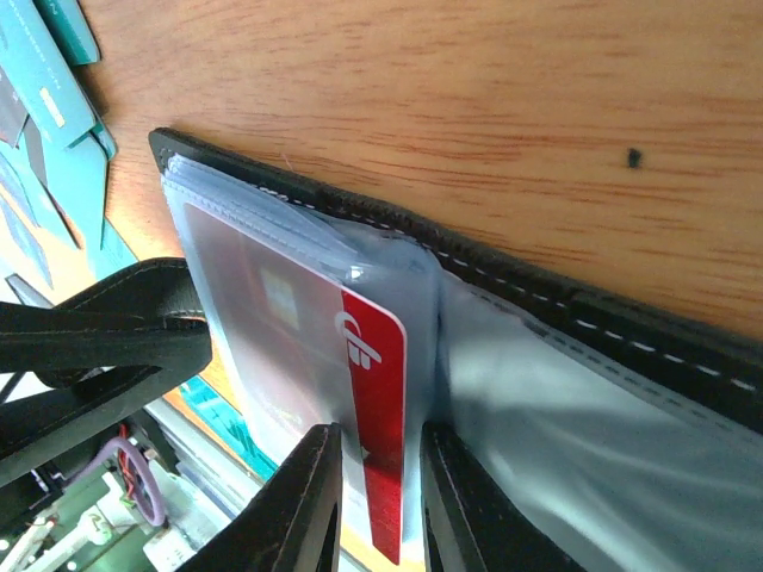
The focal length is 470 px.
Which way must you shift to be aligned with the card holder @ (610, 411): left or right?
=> right
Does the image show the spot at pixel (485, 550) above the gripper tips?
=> no
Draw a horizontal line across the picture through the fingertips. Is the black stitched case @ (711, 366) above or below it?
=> above
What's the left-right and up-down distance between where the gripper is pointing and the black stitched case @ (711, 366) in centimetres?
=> right: 3.3 cm / up: 4.4 cm
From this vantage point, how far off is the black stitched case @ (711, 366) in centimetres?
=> 4.6 cm
